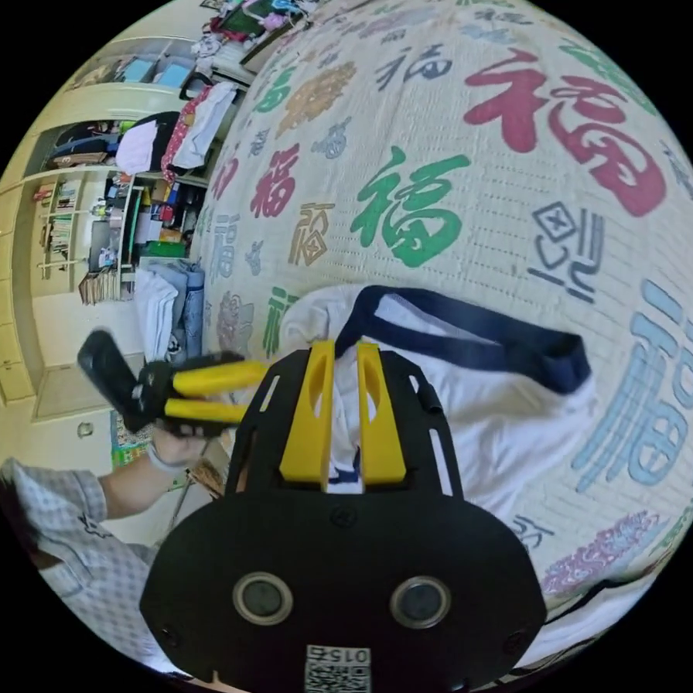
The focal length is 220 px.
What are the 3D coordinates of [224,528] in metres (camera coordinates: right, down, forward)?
(-0.031, 0.045, 0.038)

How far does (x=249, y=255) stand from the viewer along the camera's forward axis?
0.994 feet

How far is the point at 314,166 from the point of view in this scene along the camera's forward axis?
20.2 cm

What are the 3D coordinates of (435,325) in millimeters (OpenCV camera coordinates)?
(61, -15, 142)

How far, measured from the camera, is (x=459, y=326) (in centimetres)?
13.0

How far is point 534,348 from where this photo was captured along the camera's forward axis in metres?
0.102

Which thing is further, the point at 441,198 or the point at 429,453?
the point at 441,198

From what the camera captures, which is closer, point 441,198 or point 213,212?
point 441,198

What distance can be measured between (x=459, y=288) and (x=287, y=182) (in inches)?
10.14

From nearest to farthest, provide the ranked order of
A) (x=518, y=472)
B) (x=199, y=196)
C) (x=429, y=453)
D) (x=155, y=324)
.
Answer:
(x=429, y=453)
(x=518, y=472)
(x=155, y=324)
(x=199, y=196)

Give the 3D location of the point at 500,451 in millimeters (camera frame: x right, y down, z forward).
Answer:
(107, 73, 119)

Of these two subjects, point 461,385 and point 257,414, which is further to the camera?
point 461,385

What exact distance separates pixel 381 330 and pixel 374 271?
0.159 ft

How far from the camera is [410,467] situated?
0.197ft

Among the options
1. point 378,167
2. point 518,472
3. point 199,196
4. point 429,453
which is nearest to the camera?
point 429,453

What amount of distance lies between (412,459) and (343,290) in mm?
141

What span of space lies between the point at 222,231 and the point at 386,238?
394 mm

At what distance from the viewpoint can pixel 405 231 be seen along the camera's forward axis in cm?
14.6

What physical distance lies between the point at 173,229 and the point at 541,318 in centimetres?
258.5

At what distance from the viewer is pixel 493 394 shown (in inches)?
4.79

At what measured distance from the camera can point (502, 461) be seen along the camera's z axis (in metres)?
0.117

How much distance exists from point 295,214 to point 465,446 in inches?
11.44

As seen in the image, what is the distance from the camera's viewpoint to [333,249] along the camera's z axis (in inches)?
7.64
